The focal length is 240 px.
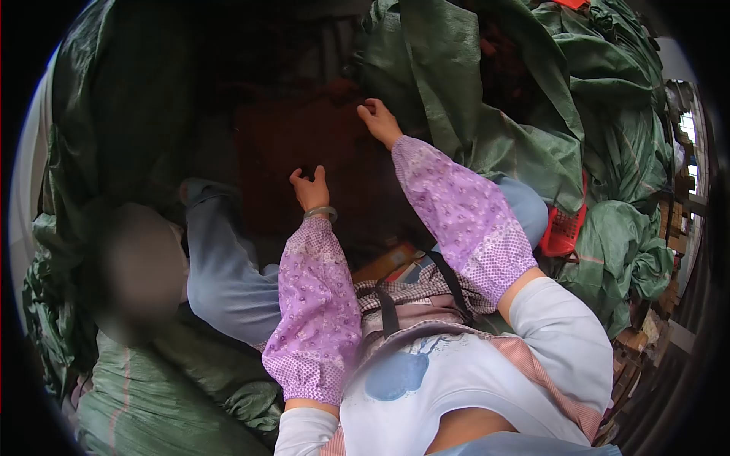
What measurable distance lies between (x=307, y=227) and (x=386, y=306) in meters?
0.173

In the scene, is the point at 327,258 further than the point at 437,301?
No

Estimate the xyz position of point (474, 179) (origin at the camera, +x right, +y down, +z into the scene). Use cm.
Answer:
(14.9, -7.1, 30.3)

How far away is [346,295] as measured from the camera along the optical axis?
0.333 m

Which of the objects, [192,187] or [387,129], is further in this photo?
[192,187]

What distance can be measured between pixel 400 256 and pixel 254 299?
46.3 cm

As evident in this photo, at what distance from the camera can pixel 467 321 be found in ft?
1.320

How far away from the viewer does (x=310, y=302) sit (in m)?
0.290

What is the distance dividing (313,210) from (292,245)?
7.7 centimetres

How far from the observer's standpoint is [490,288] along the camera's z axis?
0.790 ft

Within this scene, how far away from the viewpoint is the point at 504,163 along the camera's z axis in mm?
507

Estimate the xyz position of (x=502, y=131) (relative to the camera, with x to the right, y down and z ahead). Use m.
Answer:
(0.379, -0.279, 0.543)

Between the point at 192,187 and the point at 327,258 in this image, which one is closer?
the point at 327,258

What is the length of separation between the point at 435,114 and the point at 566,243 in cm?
95.6

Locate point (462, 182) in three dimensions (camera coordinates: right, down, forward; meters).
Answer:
(0.129, -0.065, 0.300)

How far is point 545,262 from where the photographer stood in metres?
0.809

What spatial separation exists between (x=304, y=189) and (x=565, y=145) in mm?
766

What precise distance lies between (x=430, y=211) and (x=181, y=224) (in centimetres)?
77.2

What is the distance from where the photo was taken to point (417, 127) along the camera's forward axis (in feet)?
1.830

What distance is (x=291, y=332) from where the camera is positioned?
0.906 ft

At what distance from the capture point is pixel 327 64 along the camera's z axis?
1.892 ft
